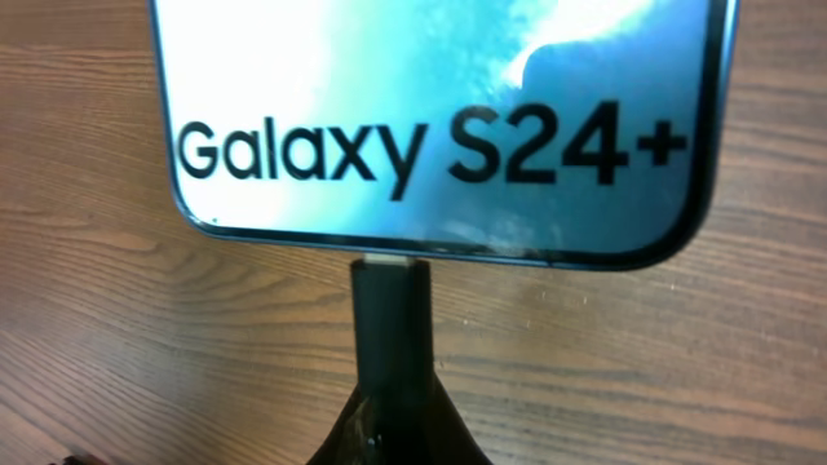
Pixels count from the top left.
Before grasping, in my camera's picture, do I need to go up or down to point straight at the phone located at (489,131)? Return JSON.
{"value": "up"}
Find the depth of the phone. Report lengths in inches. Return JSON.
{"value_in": 2}
